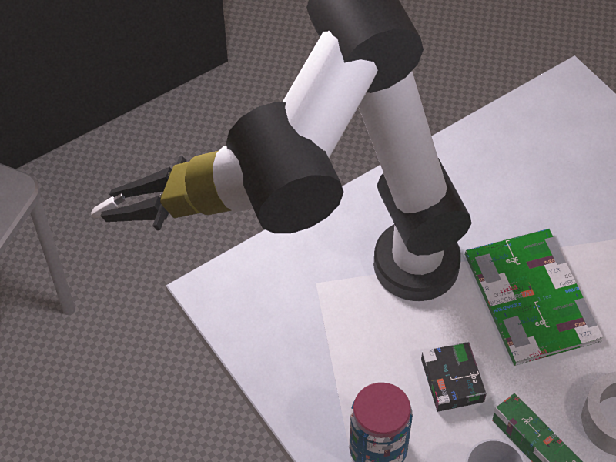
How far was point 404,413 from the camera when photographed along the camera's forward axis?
1.65 meters

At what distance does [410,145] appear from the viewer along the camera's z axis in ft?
5.23

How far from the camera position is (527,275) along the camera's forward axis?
1.90m

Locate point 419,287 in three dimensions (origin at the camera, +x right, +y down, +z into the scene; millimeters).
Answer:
(165, 84, 1865)

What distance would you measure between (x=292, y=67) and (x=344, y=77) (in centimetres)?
180.3

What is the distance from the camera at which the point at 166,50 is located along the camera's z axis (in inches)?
118.46

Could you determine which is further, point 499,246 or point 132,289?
point 132,289

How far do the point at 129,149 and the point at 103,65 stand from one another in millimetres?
223

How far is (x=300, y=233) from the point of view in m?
1.96

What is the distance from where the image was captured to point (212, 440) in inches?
102.32

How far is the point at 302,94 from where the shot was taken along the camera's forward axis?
1.38 m

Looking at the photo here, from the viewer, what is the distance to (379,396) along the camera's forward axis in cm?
166.2

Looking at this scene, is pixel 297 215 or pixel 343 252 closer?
pixel 297 215

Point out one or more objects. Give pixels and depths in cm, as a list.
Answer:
- jar (380,424): 163.9 cm
- box (453,376): 178.9 cm

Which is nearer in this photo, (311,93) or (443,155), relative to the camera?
(311,93)

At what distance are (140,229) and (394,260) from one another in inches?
44.67

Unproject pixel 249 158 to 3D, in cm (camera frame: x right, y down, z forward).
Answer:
(-6.4, -7.9, 136.6)

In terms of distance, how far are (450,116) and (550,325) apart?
4.250 feet
